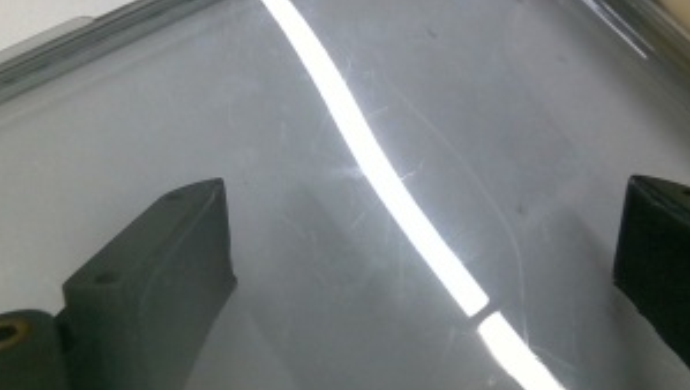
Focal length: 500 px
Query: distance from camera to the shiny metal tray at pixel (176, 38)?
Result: about 0.139 metres
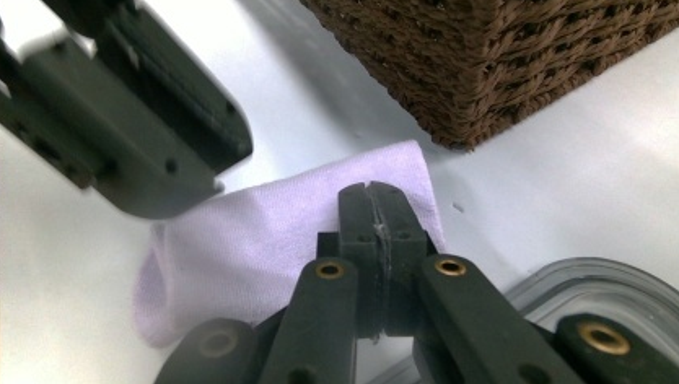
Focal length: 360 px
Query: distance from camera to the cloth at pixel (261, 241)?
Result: about 0.094 metres
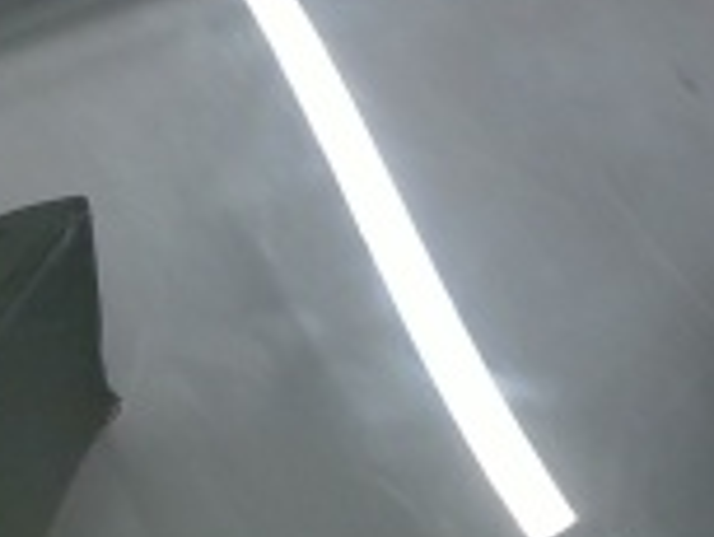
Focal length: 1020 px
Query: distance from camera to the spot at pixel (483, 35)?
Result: about 0.129 metres
